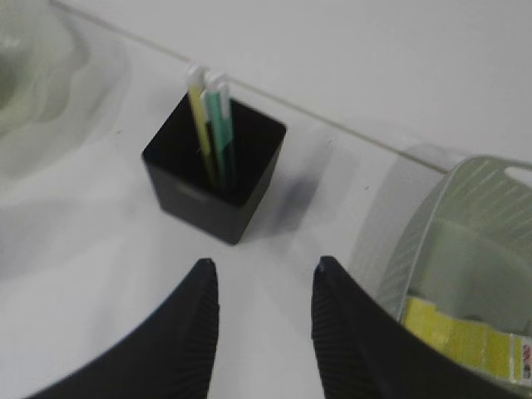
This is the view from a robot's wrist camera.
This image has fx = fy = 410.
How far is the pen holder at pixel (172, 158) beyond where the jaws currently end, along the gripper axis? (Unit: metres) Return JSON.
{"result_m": 0.185}
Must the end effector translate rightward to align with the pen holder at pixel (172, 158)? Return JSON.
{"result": false}
